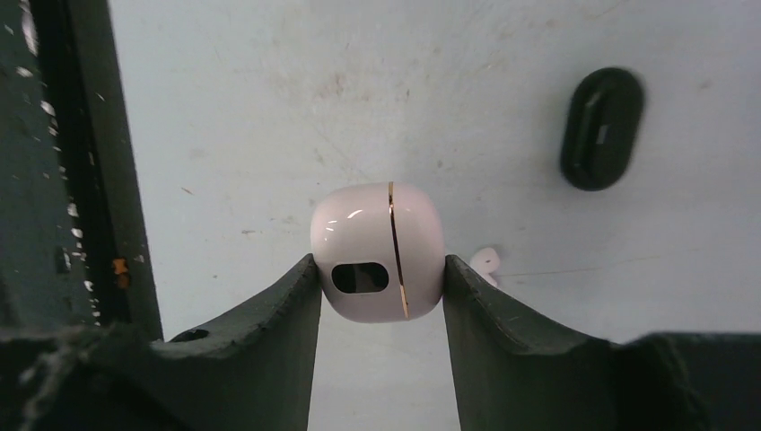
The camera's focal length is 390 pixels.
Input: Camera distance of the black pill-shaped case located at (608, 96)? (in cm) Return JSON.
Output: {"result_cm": 19.9}
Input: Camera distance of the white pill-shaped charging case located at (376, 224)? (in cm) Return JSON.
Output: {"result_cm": 12.2}
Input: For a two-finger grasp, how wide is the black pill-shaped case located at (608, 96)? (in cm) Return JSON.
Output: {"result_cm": 3.7}
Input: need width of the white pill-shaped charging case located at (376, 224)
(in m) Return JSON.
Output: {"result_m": 0.043}
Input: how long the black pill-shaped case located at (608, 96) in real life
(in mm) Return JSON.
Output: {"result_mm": 65}
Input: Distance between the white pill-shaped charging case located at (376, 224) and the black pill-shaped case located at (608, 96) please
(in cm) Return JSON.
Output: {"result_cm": 15.6}
